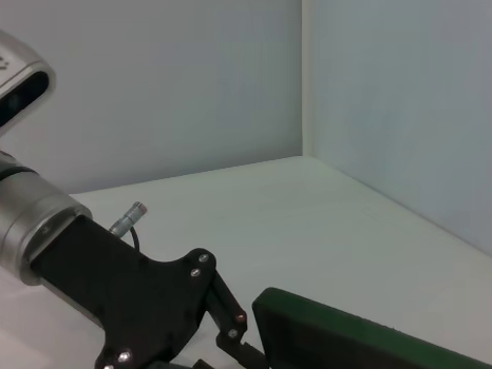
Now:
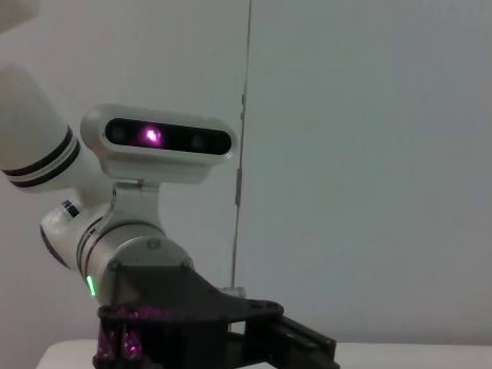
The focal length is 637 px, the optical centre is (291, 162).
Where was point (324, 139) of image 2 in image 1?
out of view
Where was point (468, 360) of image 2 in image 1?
[248, 178]
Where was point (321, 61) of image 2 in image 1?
out of view
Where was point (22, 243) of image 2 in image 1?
out of view
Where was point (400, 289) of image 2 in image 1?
[180, 126]
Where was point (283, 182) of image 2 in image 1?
[32, 37]
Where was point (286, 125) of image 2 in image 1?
out of view
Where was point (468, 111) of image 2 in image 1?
out of view
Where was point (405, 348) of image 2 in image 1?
[192, 179]
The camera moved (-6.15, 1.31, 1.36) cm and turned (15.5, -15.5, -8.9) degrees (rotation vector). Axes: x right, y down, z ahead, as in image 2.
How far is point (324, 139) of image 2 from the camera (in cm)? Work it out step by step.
Match in image 1: out of view, so can't triangulate
Depth: about 72.4 cm
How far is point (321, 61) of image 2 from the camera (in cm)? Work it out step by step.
Match in image 1: out of view, so can't triangulate
Depth: about 71.1 cm
